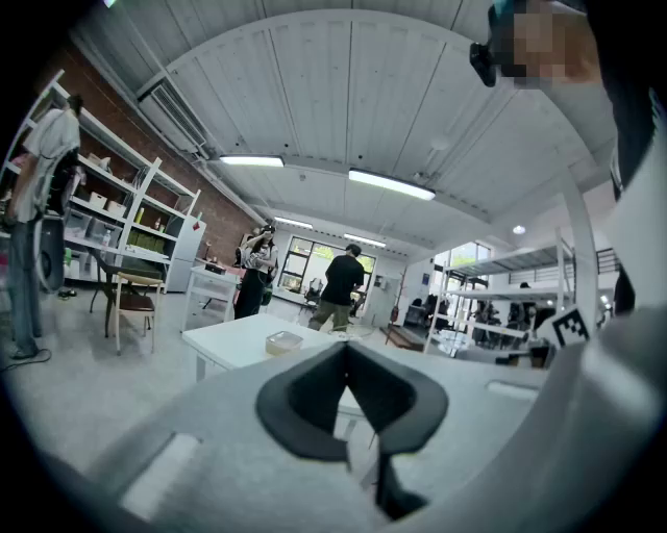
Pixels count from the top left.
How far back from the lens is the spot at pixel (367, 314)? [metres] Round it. 4.97
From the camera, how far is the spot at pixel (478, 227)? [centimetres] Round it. 257
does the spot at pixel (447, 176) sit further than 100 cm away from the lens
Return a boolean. True
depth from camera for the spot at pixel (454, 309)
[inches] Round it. 218
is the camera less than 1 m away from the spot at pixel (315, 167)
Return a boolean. False
